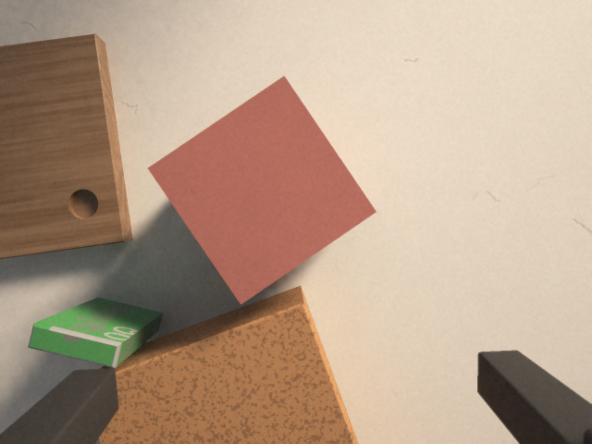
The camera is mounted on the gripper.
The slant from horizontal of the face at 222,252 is 0 deg.
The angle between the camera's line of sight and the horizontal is 89 deg.
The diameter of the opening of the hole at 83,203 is 13 millimetres.
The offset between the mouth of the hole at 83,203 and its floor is 4 millimetres.
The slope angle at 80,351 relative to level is 0 deg.
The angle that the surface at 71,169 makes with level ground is 0 deg.
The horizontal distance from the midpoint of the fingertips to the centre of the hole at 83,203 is 100 millimetres.
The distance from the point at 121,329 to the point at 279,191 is 79 millimetres.
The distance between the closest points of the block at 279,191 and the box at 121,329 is 41 millimetres.
